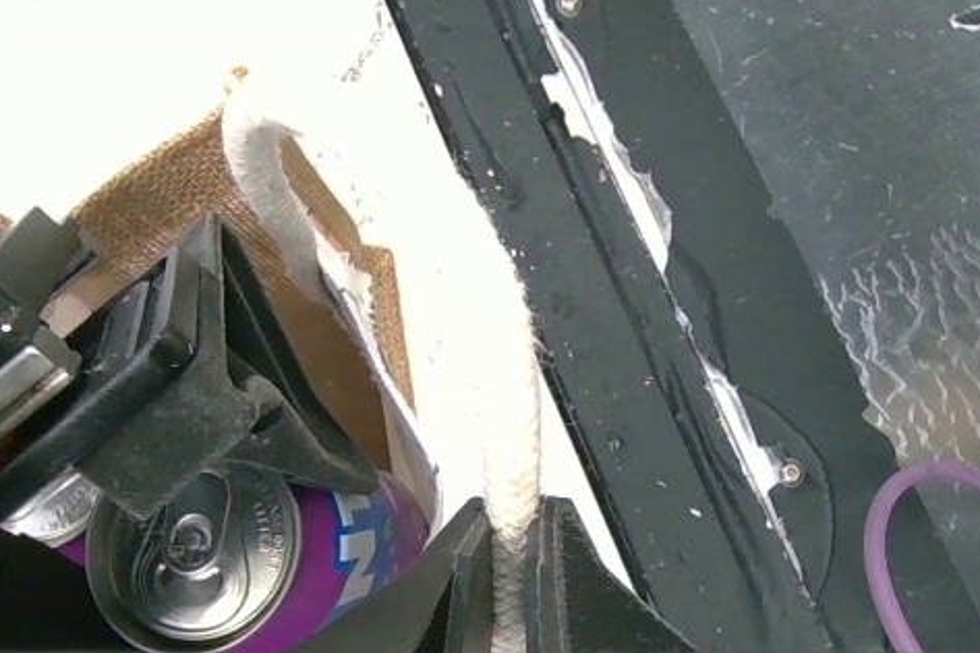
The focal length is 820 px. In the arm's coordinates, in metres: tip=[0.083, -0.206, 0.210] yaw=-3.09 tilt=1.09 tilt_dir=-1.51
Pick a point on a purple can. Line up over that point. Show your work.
Purple can: at (253, 560)
Spot straight below the gripper: (515, 518)
Gap right in the image ≈ -0.064 m
Gap up in the image ≈ -0.006 m
Image right, in the arm's axes = (cos(yaw), sin(yaw)) = (cos(-3.09), sin(-3.09)) = (-0.999, -0.052)
Image up, in the arm's axes = (-sin(yaw), cos(yaw)) = (0.052, -0.999)
Move = gap right × image right + gap up × image up = -0.064 × (-0.999, -0.052) + (-0.006) × (0.052, -0.999) = (0.064, 0.009) m
New position = tip + move = (0.083, -0.206) + (0.064, 0.009) = (0.147, -0.197) m
Distance to move = √(0.064² + 0.009²) = 0.065 m
Lined up before the move (within 0.02 m)? 0.065 ≥ 0.02, so no
